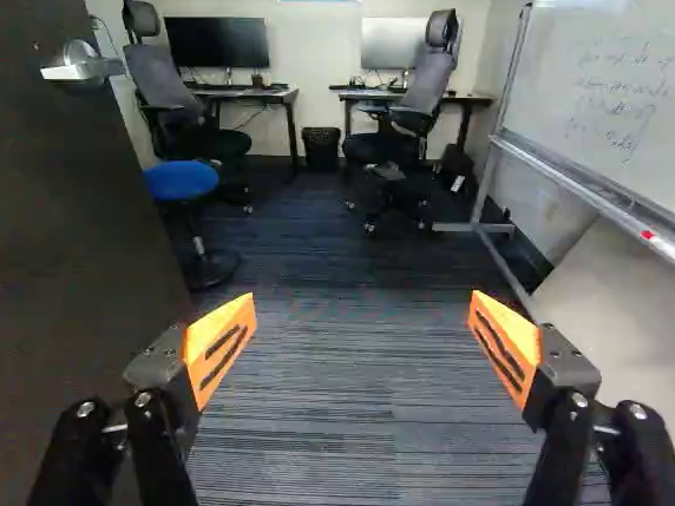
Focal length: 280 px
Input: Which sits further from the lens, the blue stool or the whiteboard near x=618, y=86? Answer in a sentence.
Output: Checking the whiteboard near x=618, y=86 against the blue stool, the farther from the camera turns out to be the blue stool.
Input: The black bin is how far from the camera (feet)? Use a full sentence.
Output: The distance between the camera and the black bin comes out to 8.8 feet.
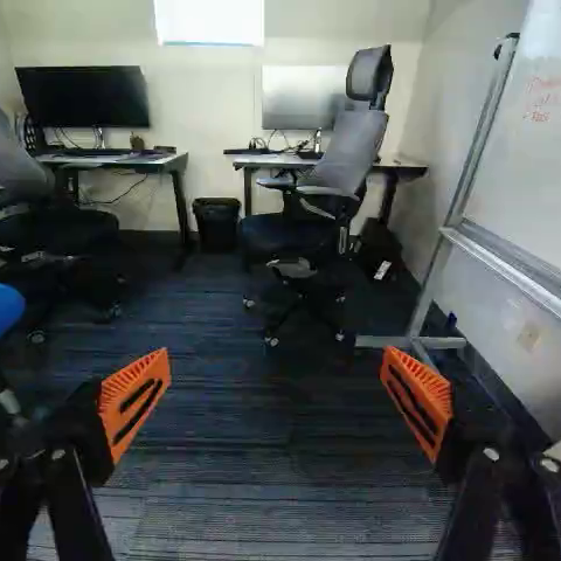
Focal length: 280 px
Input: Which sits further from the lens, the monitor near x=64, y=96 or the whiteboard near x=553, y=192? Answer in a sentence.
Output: Checking the whiteboard near x=553, y=192 against the monitor near x=64, y=96, the farther from the camera turns out to be the monitor.
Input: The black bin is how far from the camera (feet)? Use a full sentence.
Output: The distance between the camera and the black bin comes out to 7.2 feet.
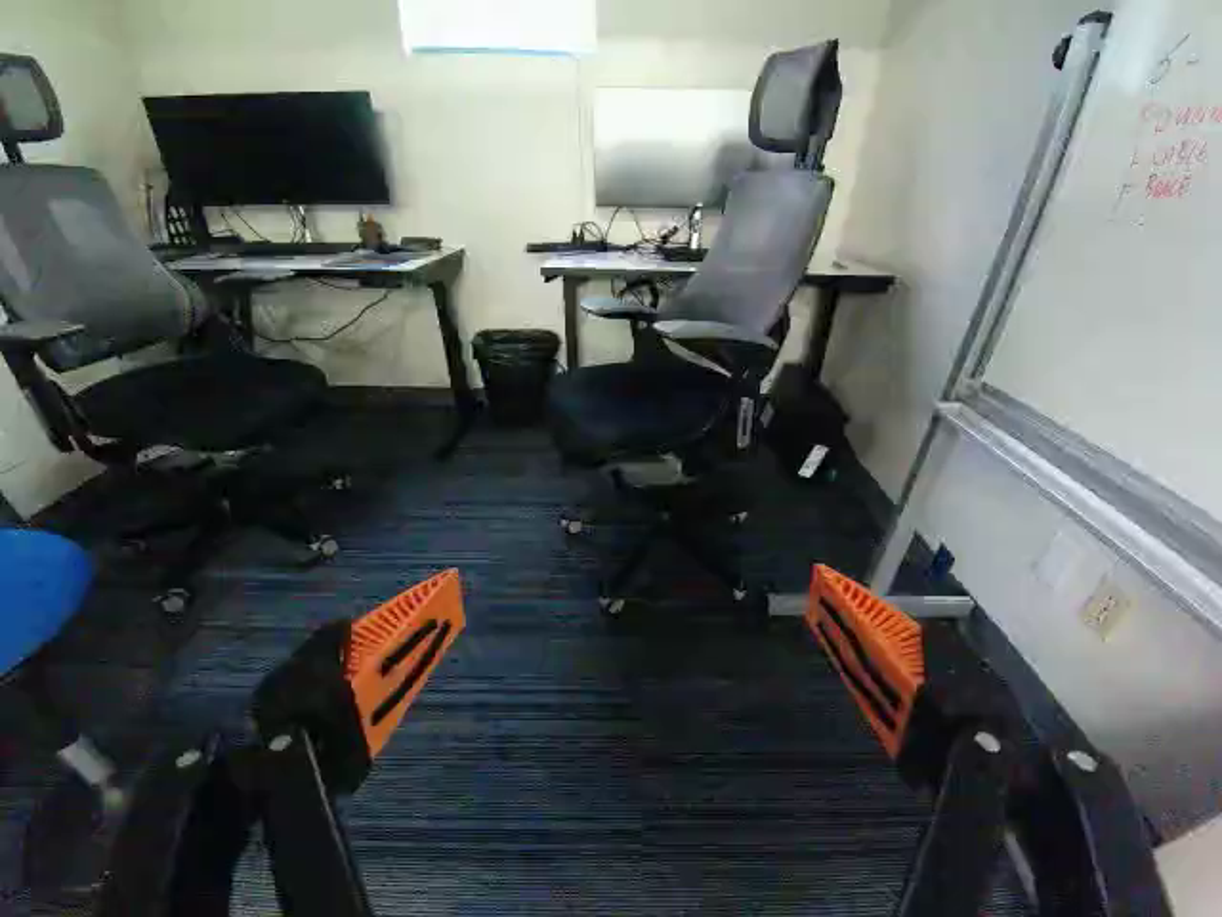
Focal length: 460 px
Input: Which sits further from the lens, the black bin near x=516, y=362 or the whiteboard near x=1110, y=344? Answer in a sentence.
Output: Checking the whiteboard near x=1110, y=344 against the black bin near x=516, y=362, the farther from the camera turns out to be the black bin.
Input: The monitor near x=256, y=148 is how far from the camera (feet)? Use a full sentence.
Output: The distance between the camera and the monitor near x=256, y=148 comes out to 5.3 feet.
